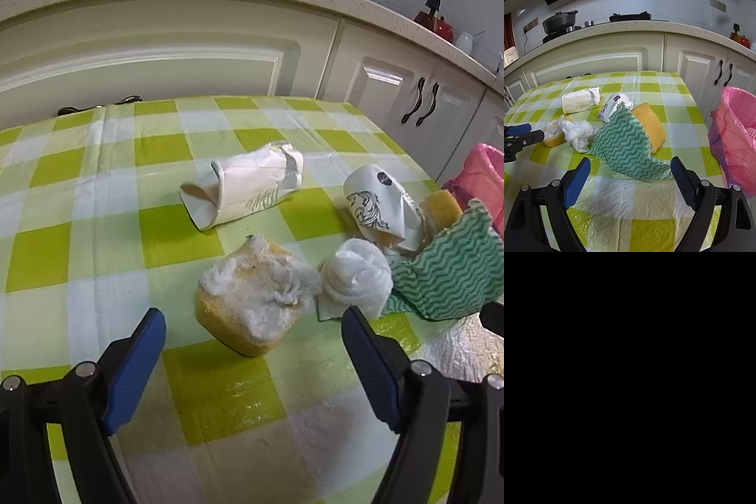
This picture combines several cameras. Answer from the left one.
Input: How far off is the green-checked table seen at (25, 259) from whoever took this picture? Answer in inches.
Output: 6.5in
Input: How far from the fluff-covered yellow sponge seen at (256, 300) is the white tissue wad seen at (357, 280)? Answer in inches.
Output: 2.3in
Input: depth check: the printed cup seen at (374, 208) vs the surface at (228, 282), which is farther
Output: the printed cup seen at (374, 208)
Input: What depth does the camera see the surface at (222, 15) at? Answer in inches.
Output: 11.2in
Input: Estimate the true distance between the printed cup seen at (374, 208) and the green-checked table seen at (25, 259). Answer in inches.
Output: 10.6in
Input: How far away does the crushed paper cup seen at (245, 192) sit from the point where this was shot? Answer in inches.
Output: 7.8in
Input: Distance, the surface at (226, 224) to the crushed paper cup seen at (245, 192)? Answer in inches.
Output: 1.3in
Input: the fluff-covered yellow sponge seen at (256, 300) vs the surface at (143, 46), which is further away
Output: the surface at (143, 46)
